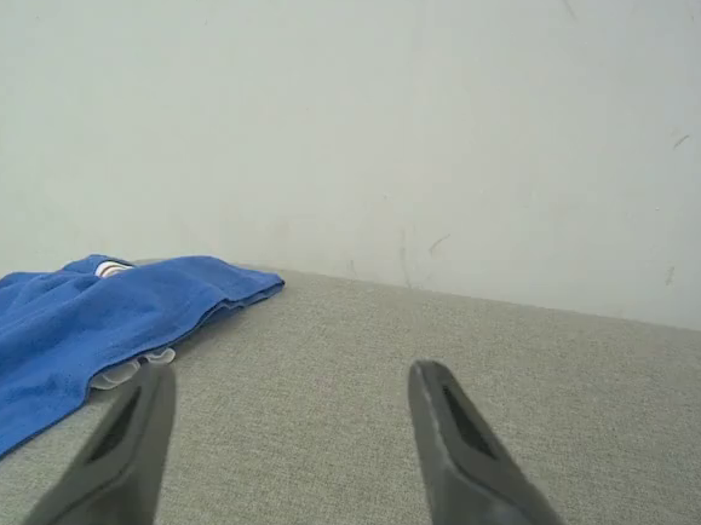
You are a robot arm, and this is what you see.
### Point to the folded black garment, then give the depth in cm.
no folded black garment in view

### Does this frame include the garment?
yes

